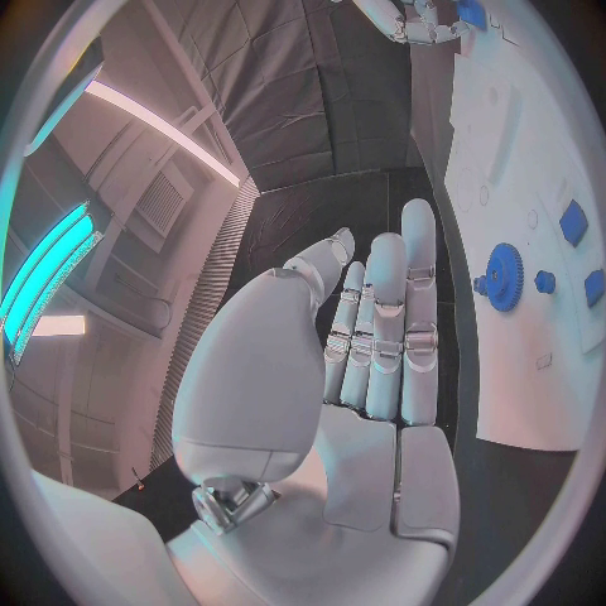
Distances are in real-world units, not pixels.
- Measure the straight-line distance from the spot at (259, 230) to the spot at (203, 186).
- 5.0 ft.
- Measure the straight-line distance from the spot at (442, 303) to the spot at (299, 159).
- 4.0 ft.
- Measure the straight-line distance from the spot at (190, 213) to the spot at (179, 313).
- 3.6 ft.
- depth of the spot at (203, 186)
- 6.5 ft.
- What's the depth to the spot at (442, 303)?
- 2.2 ft.
- From the camera's viewpoint, is the spot at (179, 313) closer in than the spot at (299, 159)? True or false?
- False.
